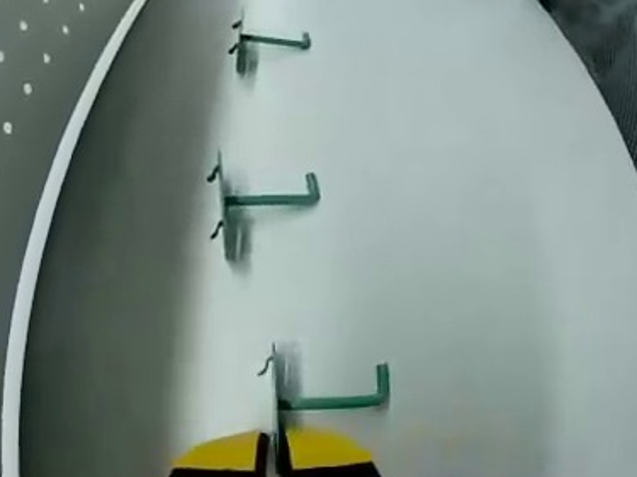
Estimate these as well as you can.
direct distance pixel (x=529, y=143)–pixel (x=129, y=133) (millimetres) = 215
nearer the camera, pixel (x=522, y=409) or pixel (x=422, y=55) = pixel (x=522, y=409)
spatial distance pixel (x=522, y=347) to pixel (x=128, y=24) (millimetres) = 315
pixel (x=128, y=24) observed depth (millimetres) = 208
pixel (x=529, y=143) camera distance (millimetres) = 167
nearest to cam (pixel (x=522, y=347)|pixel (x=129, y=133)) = pixel (x=522, y=347)
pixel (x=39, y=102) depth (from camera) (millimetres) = 135
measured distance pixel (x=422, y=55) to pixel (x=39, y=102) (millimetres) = 215
